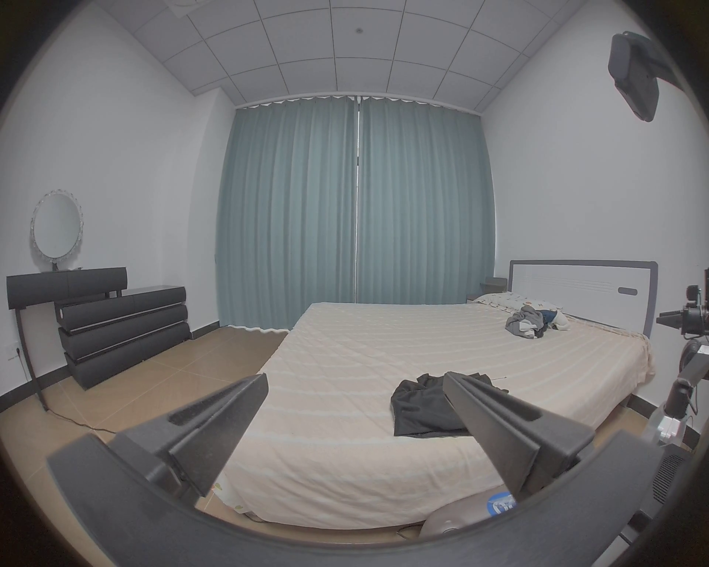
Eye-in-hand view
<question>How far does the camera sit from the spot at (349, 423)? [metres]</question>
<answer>0.35 metres</answer>
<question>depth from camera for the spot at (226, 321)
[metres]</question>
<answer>2.04 metres</answer>
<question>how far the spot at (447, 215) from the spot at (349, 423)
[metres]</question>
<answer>2.20 metres</answer>
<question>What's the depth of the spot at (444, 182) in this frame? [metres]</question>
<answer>1.91 metres</answer>
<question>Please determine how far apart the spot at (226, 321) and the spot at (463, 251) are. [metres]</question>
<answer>2.91 metres</answer>
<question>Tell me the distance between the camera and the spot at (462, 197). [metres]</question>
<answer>1.93 metres</answer>
